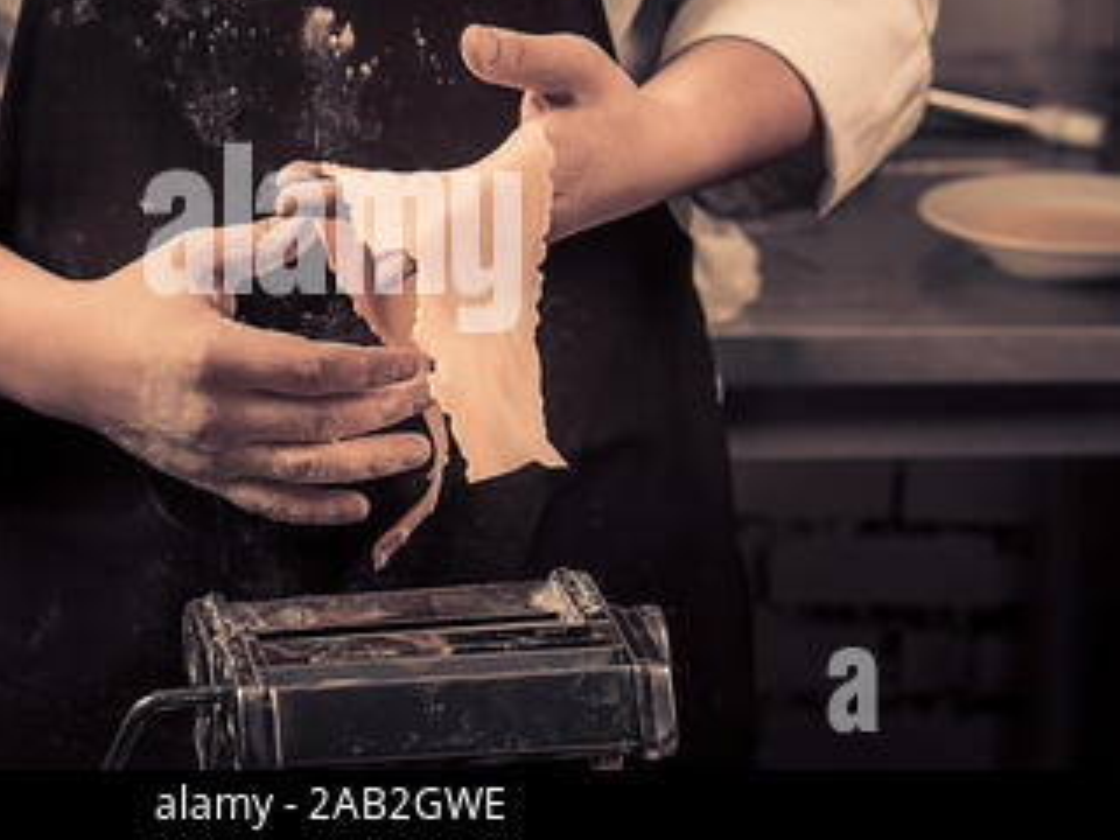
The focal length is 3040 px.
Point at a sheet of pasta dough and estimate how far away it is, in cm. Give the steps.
Location: (446, 306)
Edges: (439, 173), (505, 474)
Size in the image = √((505 − 439)² + (474 − 173)²) = 308 px
Real size ≈ 13.7 cm
Depth = focal length × real size / size in the image = 3040 × 13.7 / 308 = 135.2 cm
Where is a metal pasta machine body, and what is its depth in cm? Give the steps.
Location: (425, 677)
Edges: (131, 712), (670, 670)
Size in the image = √((670 − 131)² + (712 − 670)²) = 541 px
Real size ≈ 21.0 cm
Depth = focal length × real size / size in the image = 3040 × 21.0 / 541 = 118.0 cm
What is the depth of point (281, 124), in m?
1.344
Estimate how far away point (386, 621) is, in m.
1.229
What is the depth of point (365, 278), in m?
1.309
